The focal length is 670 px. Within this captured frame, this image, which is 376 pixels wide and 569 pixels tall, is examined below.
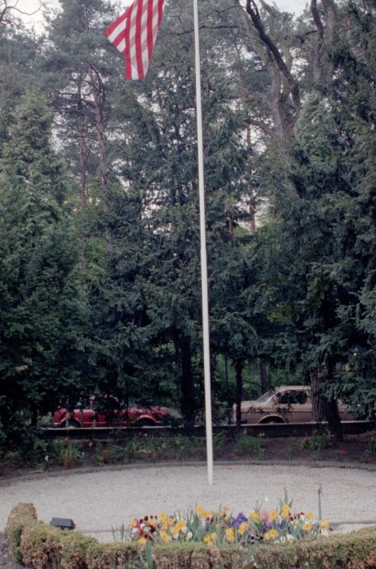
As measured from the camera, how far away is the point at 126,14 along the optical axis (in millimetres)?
8191

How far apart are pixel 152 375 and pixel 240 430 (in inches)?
94.1

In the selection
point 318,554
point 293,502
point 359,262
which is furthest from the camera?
point 359,262

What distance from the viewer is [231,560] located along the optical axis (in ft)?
17.5

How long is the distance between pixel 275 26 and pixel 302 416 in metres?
9.97

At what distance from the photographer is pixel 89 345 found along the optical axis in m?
12.9

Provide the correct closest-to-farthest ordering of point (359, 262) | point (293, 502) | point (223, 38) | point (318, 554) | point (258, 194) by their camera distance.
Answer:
point (318, 554), point (293, 502), point (359, 262), point (258, 194), point (223, 38)

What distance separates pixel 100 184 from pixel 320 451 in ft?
31.7

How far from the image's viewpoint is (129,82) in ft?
52.5

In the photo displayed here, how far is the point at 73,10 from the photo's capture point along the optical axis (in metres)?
20.5

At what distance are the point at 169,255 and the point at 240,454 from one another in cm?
420

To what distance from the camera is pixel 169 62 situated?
46.1 feet

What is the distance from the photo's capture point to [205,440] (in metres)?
13.8

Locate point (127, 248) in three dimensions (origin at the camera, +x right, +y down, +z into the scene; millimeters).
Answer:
(-1216, -715, 13525)

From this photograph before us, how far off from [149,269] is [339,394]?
14.6ft

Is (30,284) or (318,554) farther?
(30,284)

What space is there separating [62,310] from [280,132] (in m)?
7.42

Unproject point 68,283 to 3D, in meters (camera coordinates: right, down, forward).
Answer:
(-2.35, -0.02, 13.33)

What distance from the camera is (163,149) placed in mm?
14000

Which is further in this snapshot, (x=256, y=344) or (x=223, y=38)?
(x=223, y=38)

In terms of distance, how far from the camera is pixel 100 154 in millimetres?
21208

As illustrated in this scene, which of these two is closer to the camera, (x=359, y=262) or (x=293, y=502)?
(x=293, y=502)

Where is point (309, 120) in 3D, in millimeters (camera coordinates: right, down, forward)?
(2465, -3346, 13644)
